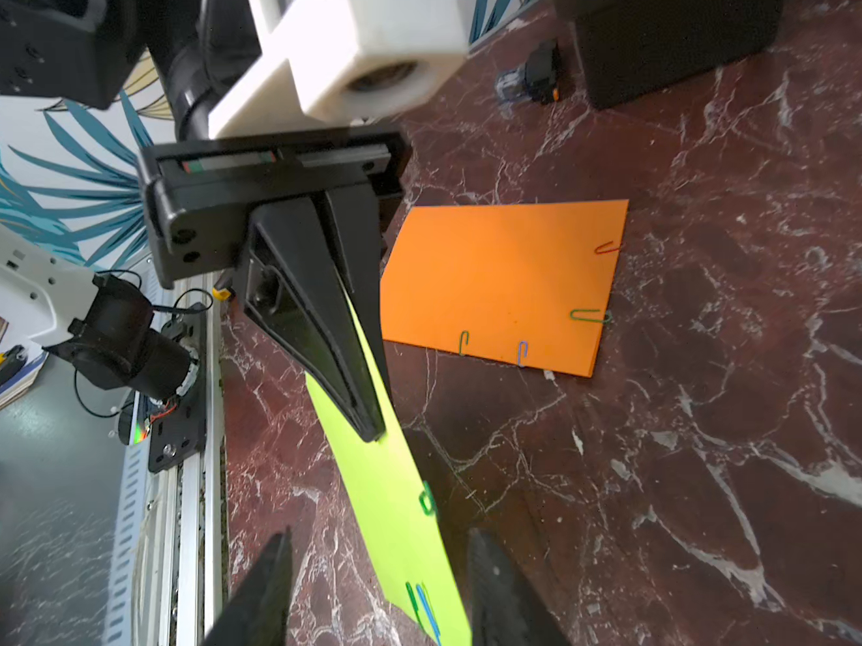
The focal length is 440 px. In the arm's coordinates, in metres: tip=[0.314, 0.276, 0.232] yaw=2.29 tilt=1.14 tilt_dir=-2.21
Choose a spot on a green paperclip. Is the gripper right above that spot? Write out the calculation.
Green paperclip: pixel (428, 499)
Spot straight below the gripper: (456, 584)
Error right in the image: about -0.001 m
Error up in the image: about 0.020 m
Image right, in the arm's axes = (cos(yaw), sin(yaw)) = (cos(2.29), sin(2.29)) = (-0.659, 0.752)
Image up, in the arm's axes = (-sin(yaw), cos(yaw)) = (-0.752, -0.659)
Move = error right * image right + error up * image up = -0.001 * (-0.659, 0.752) + 0.020 * (-0.752, -0.659) = (-0.014, -0.014) m
Target = tip + move = (0.314, 0.276) + (-0.014, -0.014) = (0.300, 0.262) m
Length of the move = sqrt((-0.014)^2 + (-0.014)^2) = 0.01980 m
Lined up (within 0.02 m)? 0.01980 < 0.02, so yes
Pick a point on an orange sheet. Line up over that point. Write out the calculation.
Orange sheet: pixel (501, 283)
Spot straight below the gripper: (456, 584)
Error right in the image: about 0.016 m
Error up in the image: about 0.223 m
Image right, in the arm's axes = (cos(yaw), sin(yaw)) = (cos(2.29), sin(2.29)) = (-0.659, 0.752)
Image up, in the arm's axes = (-sin(yaw), cos(yaw)) = (-0.752, -0.659)
Move = error right * image right + error up * image up = 0.016 * (-0.659, 0.752) + 0.223 * (-0.752, -0.659) = (-0.178, -0.135) m
Target = tip + move = (0.314, 0.276) + (-0.178, -0.135) = (0.136, 0.141) m
Length of the move = sqrt((-0.178)^2 + (-0.135)^2) = 0.223 m
Lined up already (within 0.02 m)? 0.223 >= 0.02, so no
